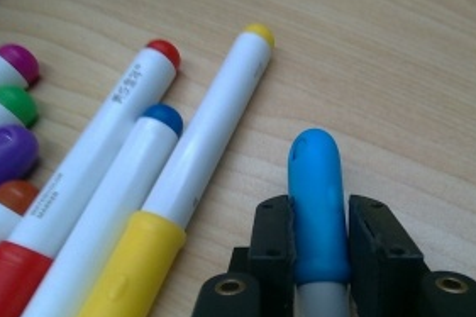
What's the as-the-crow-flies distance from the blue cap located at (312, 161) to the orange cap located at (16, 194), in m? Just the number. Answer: 0.091
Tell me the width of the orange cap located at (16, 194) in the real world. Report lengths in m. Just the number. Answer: 0.011
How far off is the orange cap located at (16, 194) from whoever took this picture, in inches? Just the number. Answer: 4.4
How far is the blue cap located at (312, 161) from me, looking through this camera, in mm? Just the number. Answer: 102
